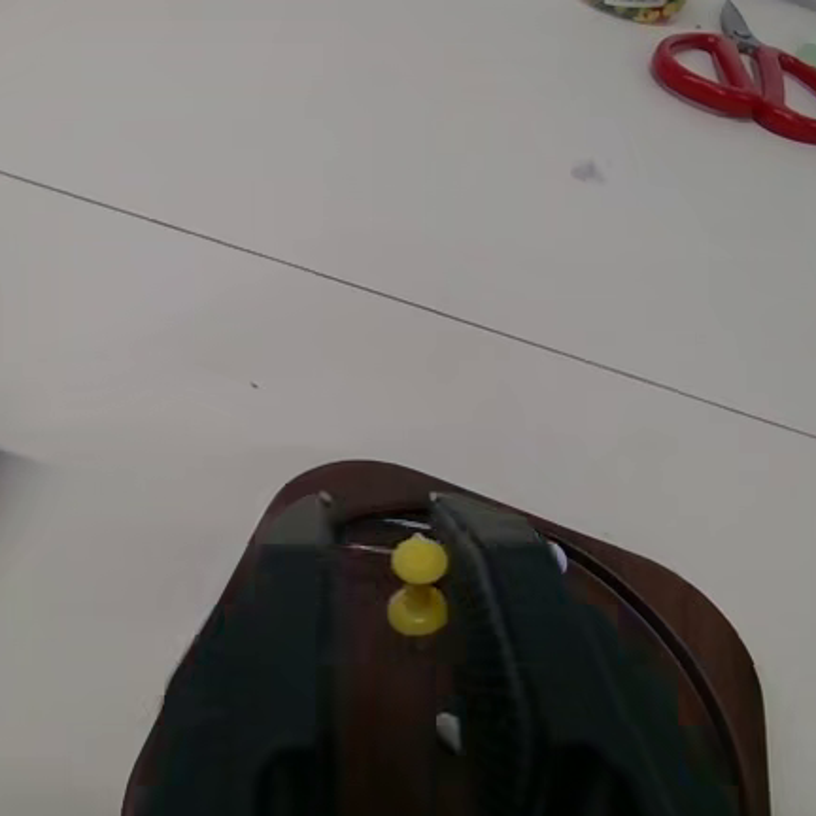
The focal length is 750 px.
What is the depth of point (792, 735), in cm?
14.1
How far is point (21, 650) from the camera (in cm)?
12.7
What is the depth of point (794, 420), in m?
0.199
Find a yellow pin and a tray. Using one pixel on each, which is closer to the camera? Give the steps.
Yellow pin: pixel (418, 580), depth ≈ 9.5 cm
Tray: pixel (692, 652), depth ≈ 13.5 cm
Depths: 9.5 < 13.5
Closer to the camera: yellow pin
